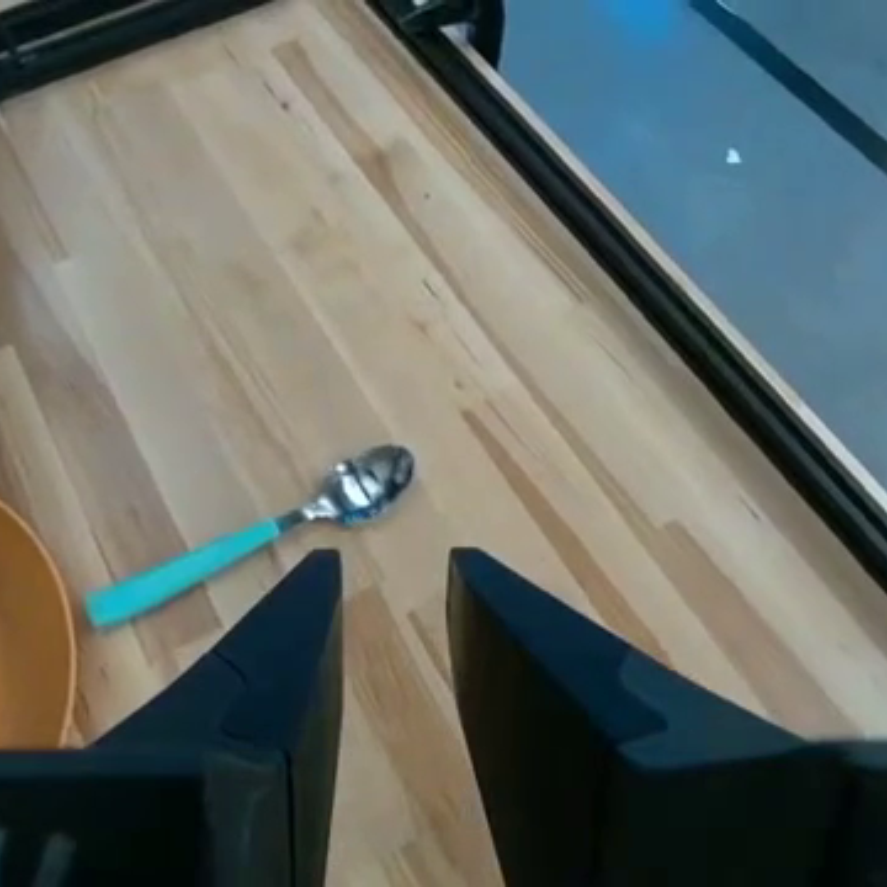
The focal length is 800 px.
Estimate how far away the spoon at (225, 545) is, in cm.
44.1
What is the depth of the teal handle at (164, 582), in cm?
42.5
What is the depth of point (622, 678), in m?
0.069
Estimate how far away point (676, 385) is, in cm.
49.0
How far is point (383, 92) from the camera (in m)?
0.614
